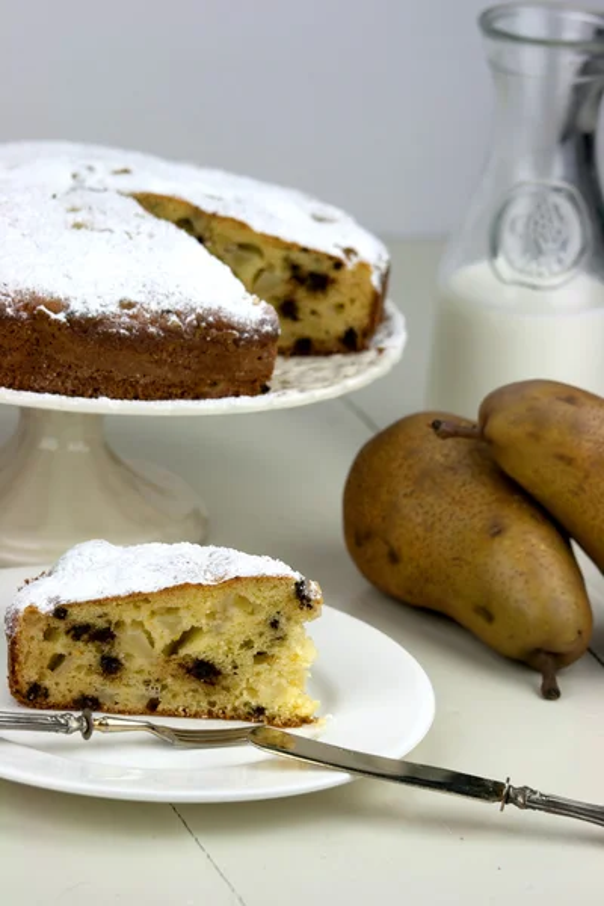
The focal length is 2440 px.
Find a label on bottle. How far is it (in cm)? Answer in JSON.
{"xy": [539, 234], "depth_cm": 101.2}
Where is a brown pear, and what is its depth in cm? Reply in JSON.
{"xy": [467, 545], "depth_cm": 84.5}
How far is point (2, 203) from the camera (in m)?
0.91
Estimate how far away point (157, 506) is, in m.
0.94
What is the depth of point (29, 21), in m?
1.34
